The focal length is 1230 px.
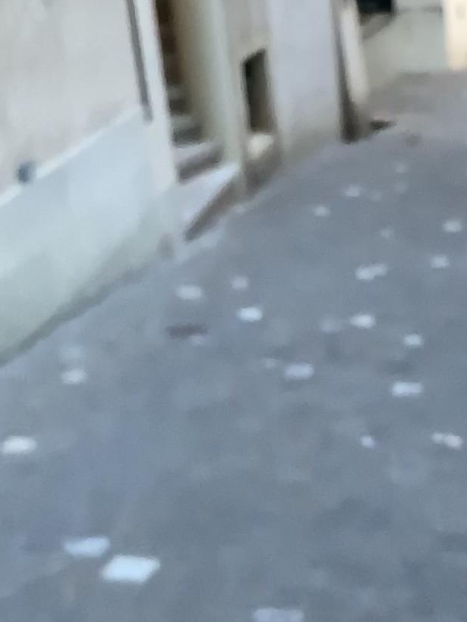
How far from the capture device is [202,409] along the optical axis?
4.01 meters

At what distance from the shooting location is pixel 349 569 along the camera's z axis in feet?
9.15

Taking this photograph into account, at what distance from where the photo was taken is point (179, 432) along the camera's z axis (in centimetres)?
381

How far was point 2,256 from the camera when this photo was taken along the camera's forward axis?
15.8 feet

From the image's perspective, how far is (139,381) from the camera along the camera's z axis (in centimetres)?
437

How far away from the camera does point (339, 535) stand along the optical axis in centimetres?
298

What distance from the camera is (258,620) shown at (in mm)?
2578

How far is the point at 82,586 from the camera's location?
2796mm

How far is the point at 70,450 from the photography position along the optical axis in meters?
3.73
